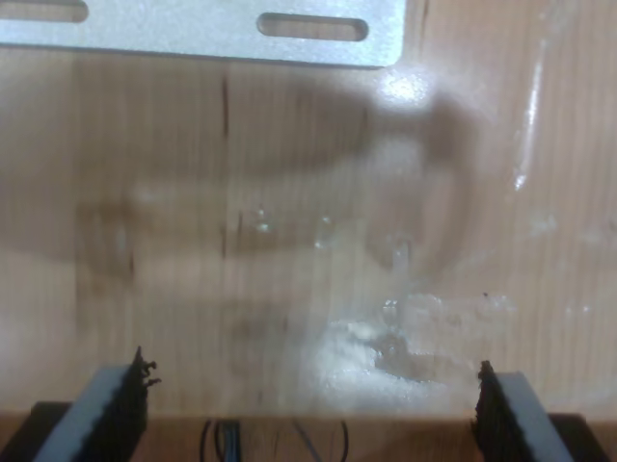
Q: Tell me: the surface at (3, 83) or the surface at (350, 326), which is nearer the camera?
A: the surface at (3, 83)
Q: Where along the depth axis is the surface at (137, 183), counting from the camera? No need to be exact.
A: 17 centimetres
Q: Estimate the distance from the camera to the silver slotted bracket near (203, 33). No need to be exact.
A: 16 centimetres
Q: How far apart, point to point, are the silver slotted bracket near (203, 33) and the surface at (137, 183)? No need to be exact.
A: 5 centimetres
